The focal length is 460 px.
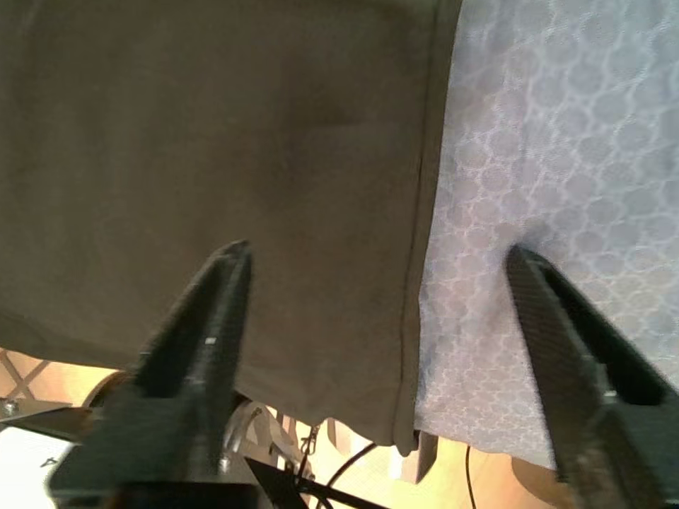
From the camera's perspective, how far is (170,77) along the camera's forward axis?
0.129 meters

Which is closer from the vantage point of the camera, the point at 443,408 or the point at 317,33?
the point at 317,33

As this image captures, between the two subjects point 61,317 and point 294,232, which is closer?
point 294,232

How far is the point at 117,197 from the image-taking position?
14.9 centimetres

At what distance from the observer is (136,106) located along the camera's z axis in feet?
0.454

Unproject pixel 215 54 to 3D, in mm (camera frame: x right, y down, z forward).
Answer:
(-33, -53, 120)

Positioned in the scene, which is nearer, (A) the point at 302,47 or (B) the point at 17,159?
(A) the point at 302,47

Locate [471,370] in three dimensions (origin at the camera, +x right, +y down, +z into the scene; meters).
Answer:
(0.042, 0.037, 0.145)

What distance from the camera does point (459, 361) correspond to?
145mm

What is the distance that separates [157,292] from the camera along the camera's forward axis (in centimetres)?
17.0

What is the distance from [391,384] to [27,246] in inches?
5.80

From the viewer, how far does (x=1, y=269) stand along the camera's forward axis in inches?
7.43

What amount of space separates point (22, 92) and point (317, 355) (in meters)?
0.125

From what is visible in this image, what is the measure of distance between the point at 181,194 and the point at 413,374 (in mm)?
96

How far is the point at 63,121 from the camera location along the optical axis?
0.144 meters

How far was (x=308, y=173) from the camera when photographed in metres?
0.131

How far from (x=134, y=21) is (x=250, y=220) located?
0.064 meters

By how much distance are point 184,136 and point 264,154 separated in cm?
2.7

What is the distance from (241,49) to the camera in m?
0.116

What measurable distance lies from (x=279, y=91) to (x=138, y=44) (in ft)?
0.145

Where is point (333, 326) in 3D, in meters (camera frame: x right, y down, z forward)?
(-0.002, 0.024, 0.152)
